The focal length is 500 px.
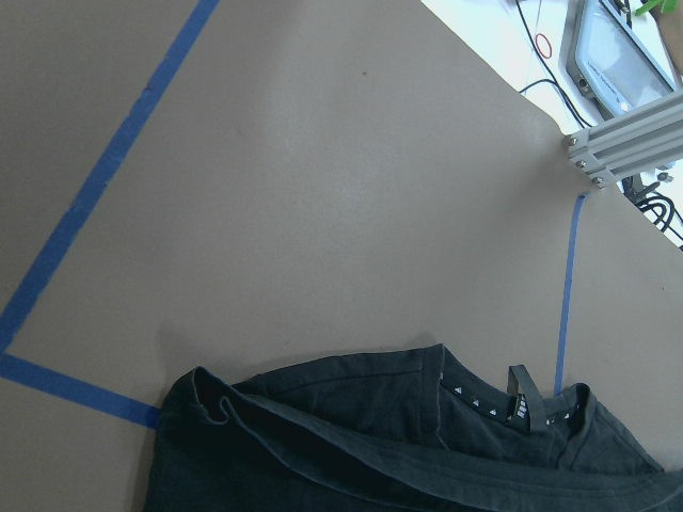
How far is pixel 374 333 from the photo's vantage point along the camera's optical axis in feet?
1.124

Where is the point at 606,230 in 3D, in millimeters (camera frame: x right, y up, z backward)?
(292, 31, -548)

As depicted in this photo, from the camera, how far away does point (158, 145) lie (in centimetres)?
28.4

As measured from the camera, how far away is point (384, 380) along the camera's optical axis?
33.2 centimetres

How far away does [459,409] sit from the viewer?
0.365 meters

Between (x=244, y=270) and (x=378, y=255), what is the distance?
0.104m

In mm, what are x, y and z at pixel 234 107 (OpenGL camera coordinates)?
(-69, 97, -318)

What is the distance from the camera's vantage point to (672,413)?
1.783 feet

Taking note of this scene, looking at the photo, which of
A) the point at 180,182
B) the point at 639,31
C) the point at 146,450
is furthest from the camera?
the point at 639,31

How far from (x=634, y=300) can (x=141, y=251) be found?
1.704ft

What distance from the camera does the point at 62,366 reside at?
0.771ft

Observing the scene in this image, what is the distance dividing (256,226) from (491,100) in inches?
11.46

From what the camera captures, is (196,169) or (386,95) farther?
(386,95)

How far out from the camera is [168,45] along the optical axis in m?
0.300

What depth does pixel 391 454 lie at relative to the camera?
320 millimetres

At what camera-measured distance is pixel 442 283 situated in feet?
1.273

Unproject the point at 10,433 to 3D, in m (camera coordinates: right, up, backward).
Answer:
(-0.147, -0.077, -0.218)

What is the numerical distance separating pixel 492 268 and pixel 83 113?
1.058 ft

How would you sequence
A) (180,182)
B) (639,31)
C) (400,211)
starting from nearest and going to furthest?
(180,182) < (400,211) < (639,31)

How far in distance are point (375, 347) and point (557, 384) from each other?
0.204 m

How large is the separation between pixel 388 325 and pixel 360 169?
0.116 metres

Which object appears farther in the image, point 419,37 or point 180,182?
point 419,37

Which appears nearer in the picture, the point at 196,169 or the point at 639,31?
the point at 196,169
